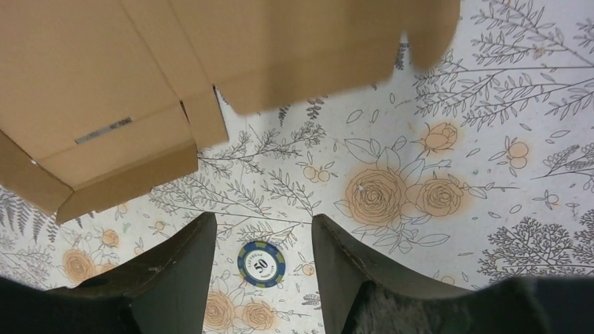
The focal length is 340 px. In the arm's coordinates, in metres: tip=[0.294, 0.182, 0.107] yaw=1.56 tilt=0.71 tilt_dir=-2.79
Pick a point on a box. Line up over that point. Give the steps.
Box: pixel (77, 70)
Going straight down, the gripper lands at: (306, 174)
Gap right in the picture ≈ -0.150 m
Gap up in the picture ≈ 0.074 m
Picture right, in the arm's axes = (cos(yaw), sin(yaw)) = (cos(1.56), sin(1.56)) = (0.011, 1.000)
Picture up, in the arm's axes = (-sin(yaw), cos(yaw)) = (-1.000, 0.011)
Move = gap right × picture right + gap up × picture up = -0.150 × (0.011, 1.000) + 0.074 × (-1.000, 0.011) = (-0.076, -0.149) m
New position = tip + move = (0.294, 0.182) + (-0.076, -0.149) = (0.218, 0.033) m
Length of the move = √((-0.076)² + (-0.149)²) = 0.167 m
Lined up before moving (within 0.02 m)? 0.167 ≥ 0.02, so no
